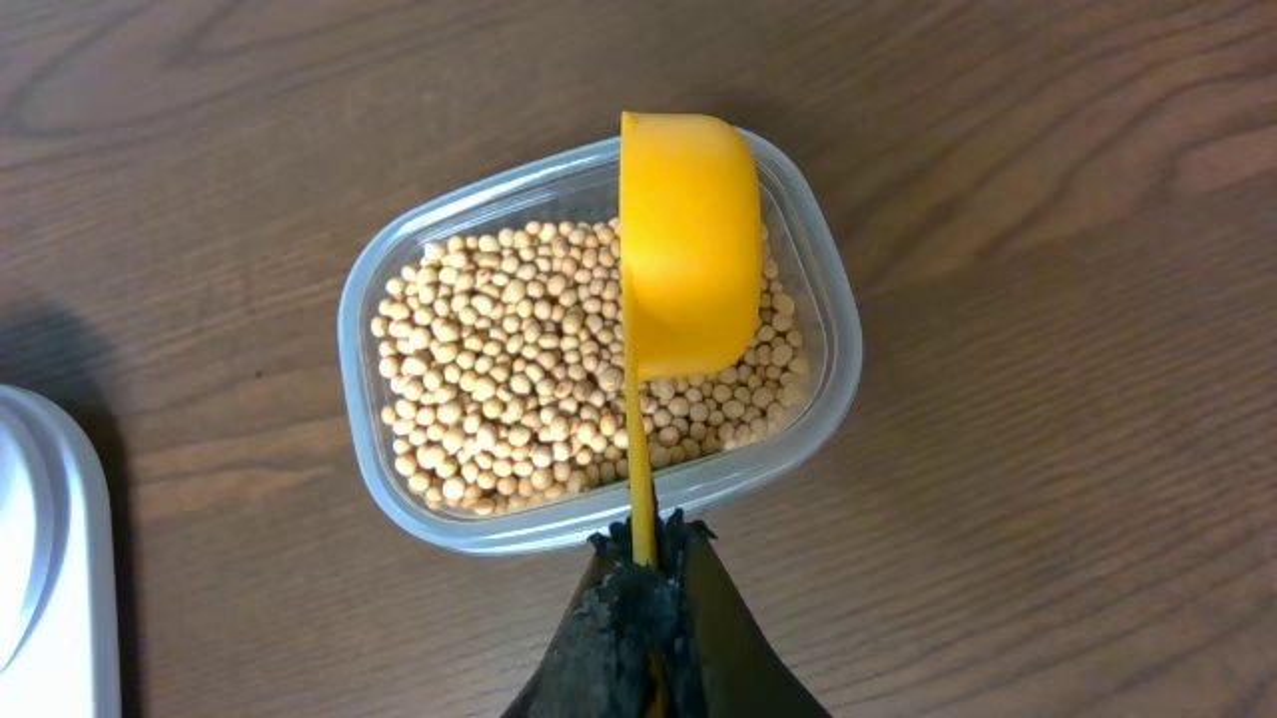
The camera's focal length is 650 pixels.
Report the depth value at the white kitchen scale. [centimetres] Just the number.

25.5

